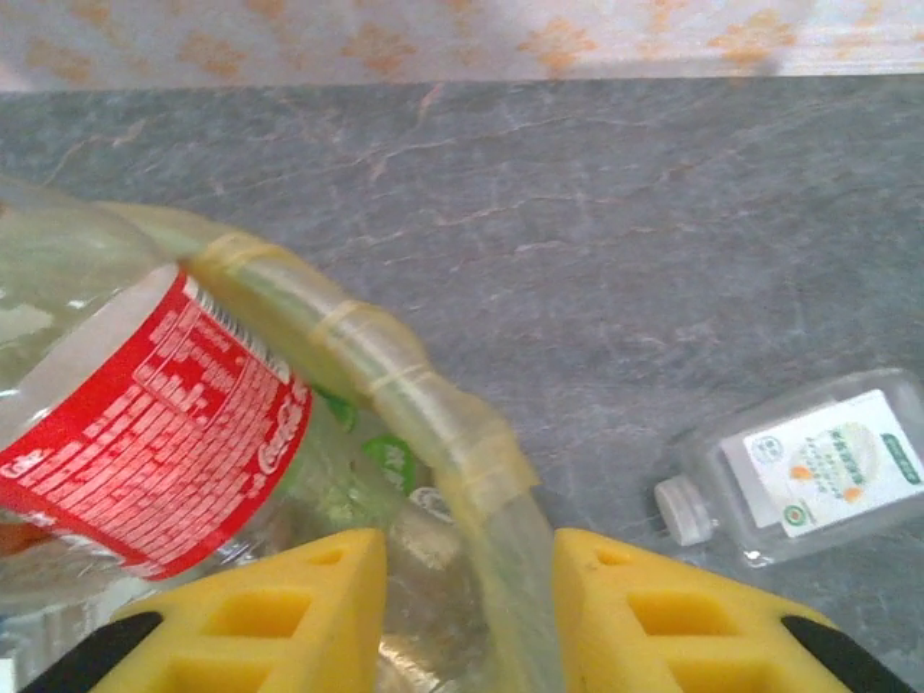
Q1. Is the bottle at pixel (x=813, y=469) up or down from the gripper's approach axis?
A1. Down

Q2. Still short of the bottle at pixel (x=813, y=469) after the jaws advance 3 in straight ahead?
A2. Yes

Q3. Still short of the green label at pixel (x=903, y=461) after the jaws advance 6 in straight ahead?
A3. Yes

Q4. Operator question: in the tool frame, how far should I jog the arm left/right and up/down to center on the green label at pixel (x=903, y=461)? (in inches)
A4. Right 9.8 in; down 5.1 in

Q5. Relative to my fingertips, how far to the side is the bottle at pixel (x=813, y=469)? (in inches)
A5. Right 7.9 in

